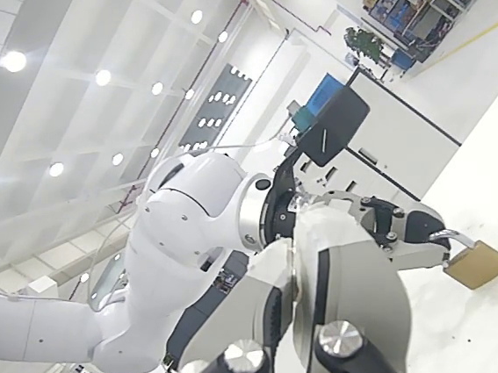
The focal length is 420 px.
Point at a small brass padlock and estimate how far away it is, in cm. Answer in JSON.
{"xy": [477, 263], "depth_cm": 35.5}
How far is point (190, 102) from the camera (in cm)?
652.3
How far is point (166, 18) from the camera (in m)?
5.522
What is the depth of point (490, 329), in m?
0.319
